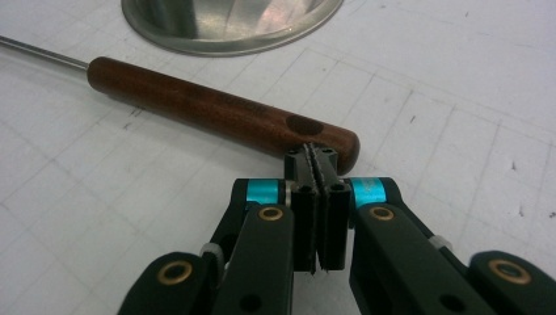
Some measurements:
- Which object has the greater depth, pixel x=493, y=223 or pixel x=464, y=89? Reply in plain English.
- Pixel x=464, y=89 lies farther out.
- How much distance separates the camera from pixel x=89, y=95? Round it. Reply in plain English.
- Somewhere near 14 cm.
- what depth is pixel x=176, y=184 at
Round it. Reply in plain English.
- About 12 cm from the camera.
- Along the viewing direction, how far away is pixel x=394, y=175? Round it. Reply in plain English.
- The camera is 11 cm from pixel x=394, y=175.
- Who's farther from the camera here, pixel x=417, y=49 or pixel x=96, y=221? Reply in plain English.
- Pixel x=417, y=49 is farther.
